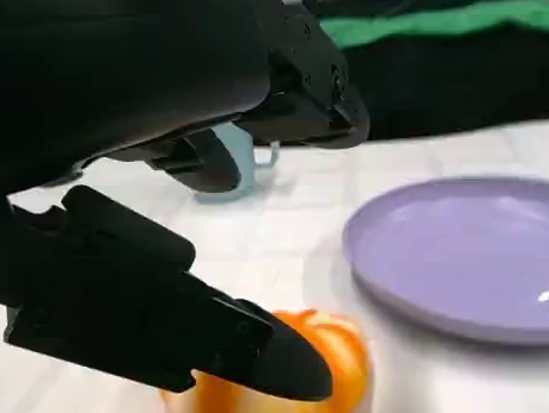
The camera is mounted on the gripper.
**How much distance separates the camera from point (543, 294)?
a: 56.0 cm
b: 39.8 cm
c: 28.3 cm**
c

**Depth reading at point (23, 385)?
a: 27.4 cm
b: 45.4 cm
c: 75.1 cm**
a

**depth from camera for point (480, 274)
a: 31.1 cm
b: 79.5 cm
c: 127.2 cm
d: 49.7 cm**
a

**If you stretched a string from point (219, 401) straight to point (426, 257), how long would it be?
a: 41.8 cm
b: 4.9 cm
c: 10.0 cm
d: 20.4 cm**
d

**From where the camera sits, does point (472, 57) lie nearer than point (426, 257)?
a: No
b: Yes**
a

**How far off is point (543, 294) from point (472, 57)?
a: 124.3 cm
b: 26.7 cm
c: 268.3 cm
d: 57.6 cm**
d

**Guess how far point (479, 308) is from the lens.
a: 27.9 cm
b: 39.5 cm**
a

